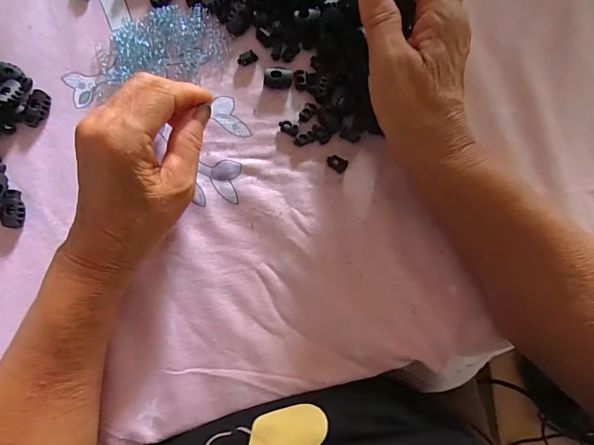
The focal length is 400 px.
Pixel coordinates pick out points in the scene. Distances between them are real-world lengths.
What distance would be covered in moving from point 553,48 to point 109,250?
0.36 meters

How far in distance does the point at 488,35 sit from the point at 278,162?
19.7cm

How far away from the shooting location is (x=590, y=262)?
25.2cm

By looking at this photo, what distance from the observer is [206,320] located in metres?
0.29

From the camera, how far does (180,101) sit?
240mm

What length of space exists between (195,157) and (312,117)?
10.3cm

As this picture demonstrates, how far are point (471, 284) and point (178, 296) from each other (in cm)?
21.8

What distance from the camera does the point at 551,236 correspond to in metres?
0.25

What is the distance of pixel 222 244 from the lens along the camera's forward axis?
0.30 meters

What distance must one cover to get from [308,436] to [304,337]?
0.07 m

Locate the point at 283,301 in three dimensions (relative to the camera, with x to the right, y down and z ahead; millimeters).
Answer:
(-11, 59, 296)

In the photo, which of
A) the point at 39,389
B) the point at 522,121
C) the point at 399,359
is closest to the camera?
the point at 39,389

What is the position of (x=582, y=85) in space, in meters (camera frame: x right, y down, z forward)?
(0.219, -0.106, 0.327)

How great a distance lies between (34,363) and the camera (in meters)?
0.22

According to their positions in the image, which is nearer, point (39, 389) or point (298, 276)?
point (39, 389)

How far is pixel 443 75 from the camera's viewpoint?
9.48 inches

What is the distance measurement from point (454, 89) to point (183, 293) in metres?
0.23

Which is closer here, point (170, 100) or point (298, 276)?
point (170, 100)

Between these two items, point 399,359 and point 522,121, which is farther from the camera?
point 522,121

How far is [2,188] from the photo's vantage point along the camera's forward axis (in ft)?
0.91

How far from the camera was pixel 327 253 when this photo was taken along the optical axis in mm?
298

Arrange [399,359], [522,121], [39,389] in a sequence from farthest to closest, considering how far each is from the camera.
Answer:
[522,121]
[399,359]
[39,389]

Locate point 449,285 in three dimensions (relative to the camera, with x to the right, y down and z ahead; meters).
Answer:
(0.113, 0.047, 0.308)
